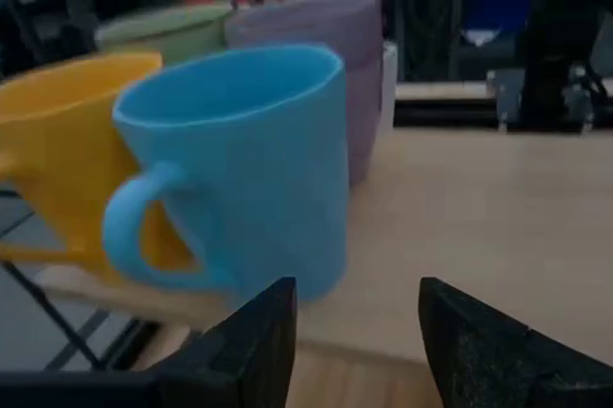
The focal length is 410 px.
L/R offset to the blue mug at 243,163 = left by 37 millimetres
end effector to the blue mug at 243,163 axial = 33 millimetres
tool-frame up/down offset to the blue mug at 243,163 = up by 31 millimetres
